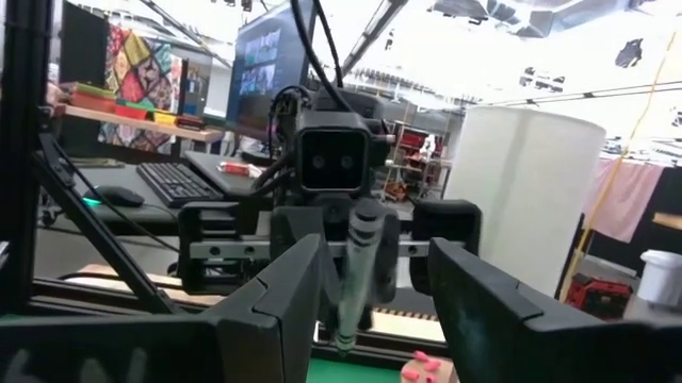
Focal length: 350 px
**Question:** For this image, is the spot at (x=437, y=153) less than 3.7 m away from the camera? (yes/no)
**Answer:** no

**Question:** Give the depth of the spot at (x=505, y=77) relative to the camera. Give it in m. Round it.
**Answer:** around 4.5 m

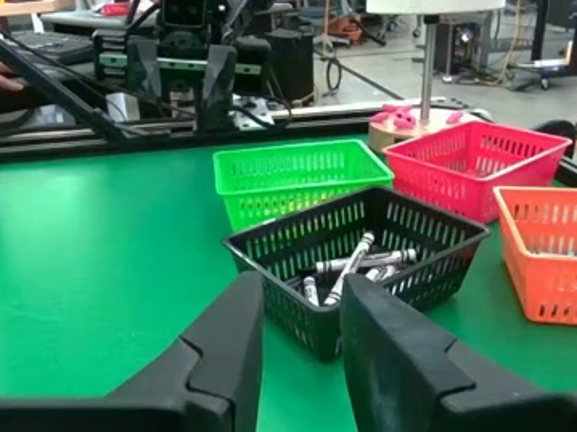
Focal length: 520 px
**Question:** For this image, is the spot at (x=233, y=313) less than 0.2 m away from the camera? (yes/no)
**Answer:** yes

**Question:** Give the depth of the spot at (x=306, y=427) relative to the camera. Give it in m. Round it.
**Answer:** around 0.3 m

